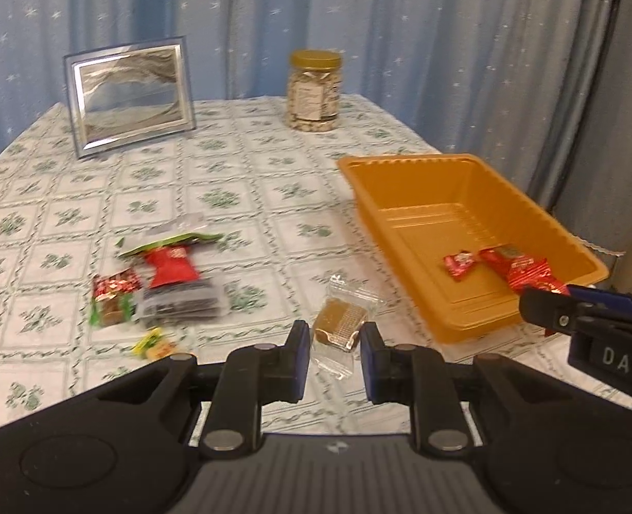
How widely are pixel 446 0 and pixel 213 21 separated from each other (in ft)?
2.103

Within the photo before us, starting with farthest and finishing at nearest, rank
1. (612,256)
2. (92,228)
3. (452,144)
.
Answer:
(612,256) > (452,144) > (92,228)

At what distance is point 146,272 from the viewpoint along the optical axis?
0.368 metres

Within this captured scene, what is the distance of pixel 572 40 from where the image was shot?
0.961 meters

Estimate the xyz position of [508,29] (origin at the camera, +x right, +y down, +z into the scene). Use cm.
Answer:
(60.9, -72.4, 96.0)

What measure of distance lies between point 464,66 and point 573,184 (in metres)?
0.655

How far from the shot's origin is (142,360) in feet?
0.948

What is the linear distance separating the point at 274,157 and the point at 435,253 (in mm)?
295

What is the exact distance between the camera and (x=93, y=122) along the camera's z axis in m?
0.521

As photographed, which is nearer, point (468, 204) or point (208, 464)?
point (208, 464)

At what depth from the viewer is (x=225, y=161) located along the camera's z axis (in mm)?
561

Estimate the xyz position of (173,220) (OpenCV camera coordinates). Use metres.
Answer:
(-0.157, -0.038, 0.401)

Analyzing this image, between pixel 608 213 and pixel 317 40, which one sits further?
pixel 608 213

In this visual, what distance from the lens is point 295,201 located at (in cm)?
49.1

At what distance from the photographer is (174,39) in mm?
559

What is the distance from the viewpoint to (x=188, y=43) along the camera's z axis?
0.714 metres

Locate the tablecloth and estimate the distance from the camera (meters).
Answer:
(223, 179), 0.520 meters

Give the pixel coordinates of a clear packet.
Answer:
(340, 328)

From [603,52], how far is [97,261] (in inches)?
60.60
